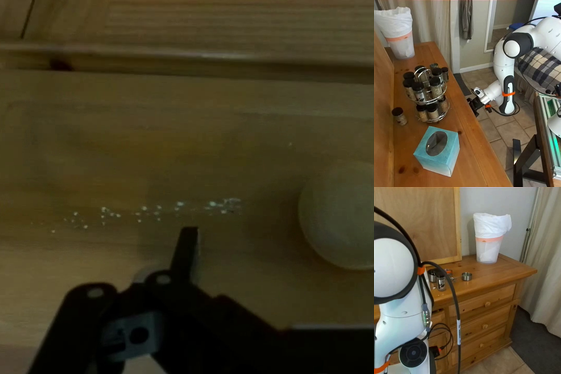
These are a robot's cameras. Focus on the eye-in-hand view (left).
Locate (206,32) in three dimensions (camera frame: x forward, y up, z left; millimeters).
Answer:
(238, 96, -12)

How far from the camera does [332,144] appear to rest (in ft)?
0.60

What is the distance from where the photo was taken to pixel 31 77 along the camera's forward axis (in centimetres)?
23.1

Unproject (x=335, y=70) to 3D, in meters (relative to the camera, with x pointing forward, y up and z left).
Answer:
(0.211, 0.067, -0.085)

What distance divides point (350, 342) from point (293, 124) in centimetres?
12.5

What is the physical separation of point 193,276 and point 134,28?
0.578 ft

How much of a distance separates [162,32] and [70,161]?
102mm

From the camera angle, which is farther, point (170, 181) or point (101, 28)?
point (101, 28)

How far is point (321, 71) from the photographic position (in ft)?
0.70

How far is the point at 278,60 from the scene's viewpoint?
8.43 inches

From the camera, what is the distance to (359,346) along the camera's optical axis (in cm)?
8.5

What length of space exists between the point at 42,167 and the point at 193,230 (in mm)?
96

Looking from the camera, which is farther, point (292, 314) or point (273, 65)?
point (273, 65)

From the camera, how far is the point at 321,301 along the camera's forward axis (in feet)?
0.51

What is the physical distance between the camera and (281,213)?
17.4cm

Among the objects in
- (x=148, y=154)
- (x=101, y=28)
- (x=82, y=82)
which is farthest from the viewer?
(x=101, y=28)

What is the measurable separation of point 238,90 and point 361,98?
64 millimetres

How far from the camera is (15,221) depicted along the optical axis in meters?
0.20

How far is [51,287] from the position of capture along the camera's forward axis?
0.18 meters

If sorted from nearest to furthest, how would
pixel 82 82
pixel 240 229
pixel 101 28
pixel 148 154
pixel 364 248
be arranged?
pixel 364 248 < pixel 240 229 < pixel 148 154 < pixel 82 82 < pixel 101 28

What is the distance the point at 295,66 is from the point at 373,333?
165mm

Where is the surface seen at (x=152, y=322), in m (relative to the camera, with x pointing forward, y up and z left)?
(0.116, -0.041, 0.010)

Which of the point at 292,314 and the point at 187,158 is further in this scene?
the point at 187,158
